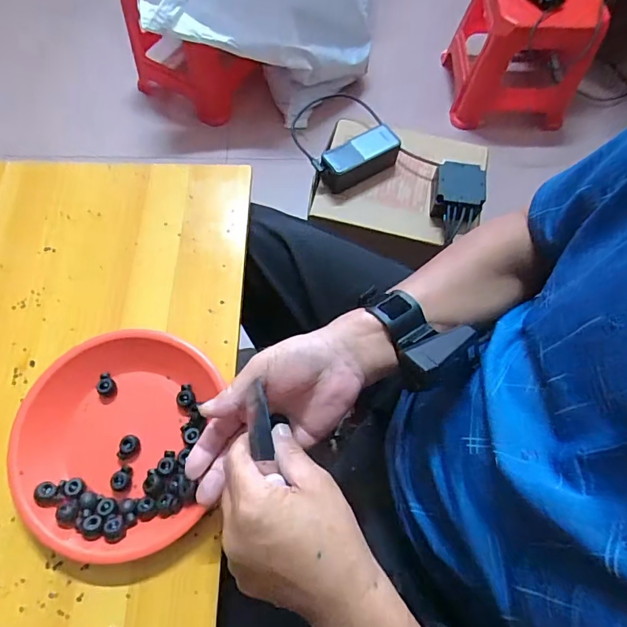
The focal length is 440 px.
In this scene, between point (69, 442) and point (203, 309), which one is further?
point (203, 309)

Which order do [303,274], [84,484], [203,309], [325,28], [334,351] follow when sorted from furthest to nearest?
[325,28] → [303,274] → [203,309] → [84,484] → [334,351]

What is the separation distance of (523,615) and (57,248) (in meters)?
0.53

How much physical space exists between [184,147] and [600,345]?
1.17 m

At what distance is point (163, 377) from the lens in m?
0.43

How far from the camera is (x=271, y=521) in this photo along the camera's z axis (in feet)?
0.89

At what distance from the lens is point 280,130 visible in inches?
46.79

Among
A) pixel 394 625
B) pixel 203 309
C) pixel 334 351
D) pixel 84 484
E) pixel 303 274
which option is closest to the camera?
pixel 394 625

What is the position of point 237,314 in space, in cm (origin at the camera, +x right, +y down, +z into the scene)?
(-8.1, 0.1, 46.1)

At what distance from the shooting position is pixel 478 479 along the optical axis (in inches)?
12.97

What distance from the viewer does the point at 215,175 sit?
0.53 meters

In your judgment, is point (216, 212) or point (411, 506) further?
point (216, 212)

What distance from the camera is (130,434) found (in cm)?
41.1

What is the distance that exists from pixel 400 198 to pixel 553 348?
504 mm

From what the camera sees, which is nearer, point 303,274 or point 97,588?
point 97,588

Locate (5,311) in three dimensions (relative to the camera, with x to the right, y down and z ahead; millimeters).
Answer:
(-326, -3, 450)

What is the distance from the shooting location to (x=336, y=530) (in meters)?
0.28

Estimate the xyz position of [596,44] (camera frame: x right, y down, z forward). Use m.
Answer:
(0.676, -0.643, 1.079)

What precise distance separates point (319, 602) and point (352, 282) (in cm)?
36.1

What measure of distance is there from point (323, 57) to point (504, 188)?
0.54m

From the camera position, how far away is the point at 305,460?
0.32m

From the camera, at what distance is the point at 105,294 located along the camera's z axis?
465 mm

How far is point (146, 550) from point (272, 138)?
42.95 inches
